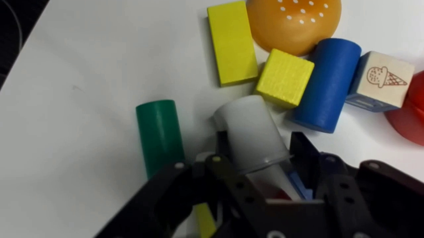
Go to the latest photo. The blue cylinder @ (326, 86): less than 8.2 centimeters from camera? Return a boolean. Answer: False
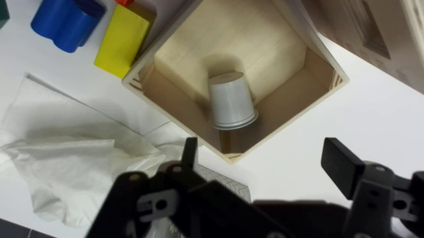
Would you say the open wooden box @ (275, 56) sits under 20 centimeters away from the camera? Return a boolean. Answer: False
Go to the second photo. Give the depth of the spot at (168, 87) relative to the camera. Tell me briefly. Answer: Approximately 23.3 centimeters.
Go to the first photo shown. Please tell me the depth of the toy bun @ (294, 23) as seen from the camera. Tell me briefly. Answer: Close to 17.9 centimeters.
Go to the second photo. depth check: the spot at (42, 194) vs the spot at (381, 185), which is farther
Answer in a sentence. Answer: I'd go with the spot at (42, 194).
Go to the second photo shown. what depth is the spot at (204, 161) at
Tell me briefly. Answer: 32.0 centimeters, roughly.
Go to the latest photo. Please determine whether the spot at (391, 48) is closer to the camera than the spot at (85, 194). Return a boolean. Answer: True
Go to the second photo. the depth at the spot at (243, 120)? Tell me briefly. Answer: 23.6 centimeters.
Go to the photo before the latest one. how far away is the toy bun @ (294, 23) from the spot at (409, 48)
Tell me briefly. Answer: roughly 9.7 centimeters
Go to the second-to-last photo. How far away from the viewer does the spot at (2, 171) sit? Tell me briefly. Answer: Approximately 19.6 centimeters.
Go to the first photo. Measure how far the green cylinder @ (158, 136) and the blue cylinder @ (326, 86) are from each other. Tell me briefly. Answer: Roughly 12.0 centimeters in a straight line.
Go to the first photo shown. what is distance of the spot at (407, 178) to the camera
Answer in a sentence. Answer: It's roughly 10.9 centimeters from the lens.
